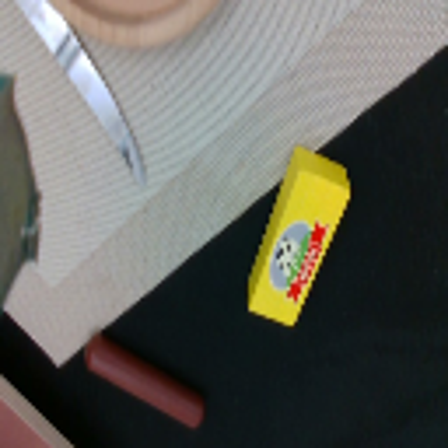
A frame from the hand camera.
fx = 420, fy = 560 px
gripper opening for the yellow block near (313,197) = 3.7 cm
